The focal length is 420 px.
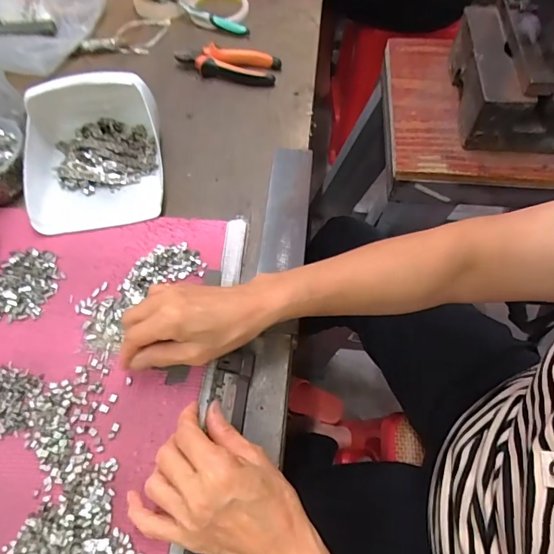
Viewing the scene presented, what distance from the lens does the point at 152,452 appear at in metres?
0.361

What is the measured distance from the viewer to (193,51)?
2.003 ft

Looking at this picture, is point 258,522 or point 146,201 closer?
point 258,522

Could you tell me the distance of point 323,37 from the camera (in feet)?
3.953

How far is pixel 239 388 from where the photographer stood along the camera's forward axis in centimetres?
38.1

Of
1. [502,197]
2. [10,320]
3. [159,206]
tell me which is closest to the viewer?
[10,320]

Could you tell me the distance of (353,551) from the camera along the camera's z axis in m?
0.536

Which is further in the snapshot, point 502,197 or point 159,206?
point 502,197

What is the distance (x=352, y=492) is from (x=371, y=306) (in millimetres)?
312

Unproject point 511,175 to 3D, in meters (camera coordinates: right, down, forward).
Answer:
(0.311, -0.135, 0.560)

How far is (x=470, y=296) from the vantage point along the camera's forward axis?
15.81 inches

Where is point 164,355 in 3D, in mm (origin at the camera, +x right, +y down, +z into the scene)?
(-95, 66, 354)

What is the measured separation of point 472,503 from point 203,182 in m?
0.446

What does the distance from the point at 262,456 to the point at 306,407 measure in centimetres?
73.9

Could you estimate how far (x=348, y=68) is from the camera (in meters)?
1.281

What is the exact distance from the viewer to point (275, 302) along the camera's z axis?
0.358m

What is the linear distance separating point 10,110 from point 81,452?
17.15 inches

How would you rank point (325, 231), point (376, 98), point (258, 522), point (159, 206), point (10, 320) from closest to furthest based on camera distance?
point (258, 522)
point (10, 320)
point (159, 206)
point (325, 231)
point (376, 98)

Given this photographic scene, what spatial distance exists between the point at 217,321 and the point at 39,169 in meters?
0.317

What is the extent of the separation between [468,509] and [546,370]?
167mm

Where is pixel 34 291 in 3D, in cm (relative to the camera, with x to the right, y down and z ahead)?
(-24.9, 1.5, 43.3)

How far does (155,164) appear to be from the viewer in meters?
0.508

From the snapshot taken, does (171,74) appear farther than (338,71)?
No
